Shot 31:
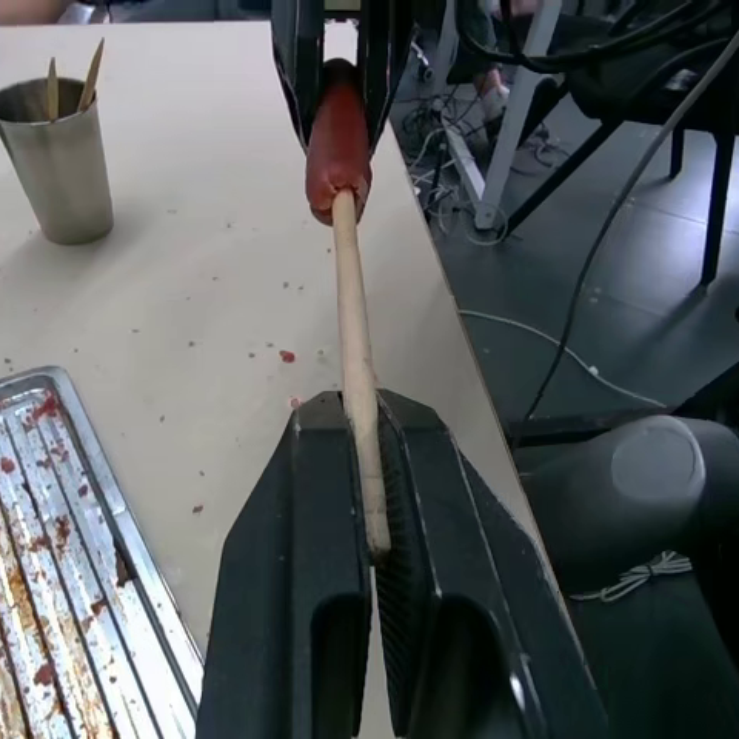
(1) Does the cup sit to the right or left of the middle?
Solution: left
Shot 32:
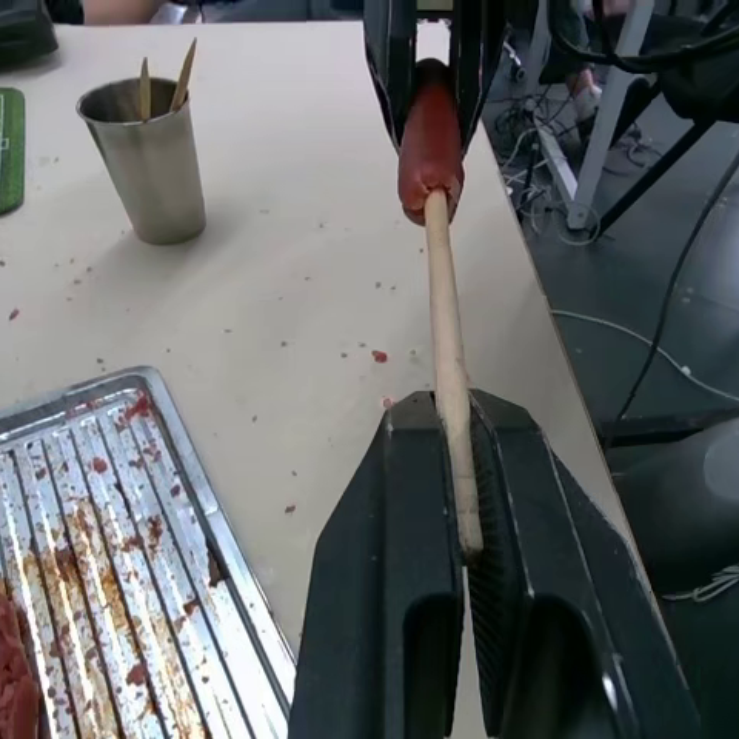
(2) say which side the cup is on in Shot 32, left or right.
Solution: left
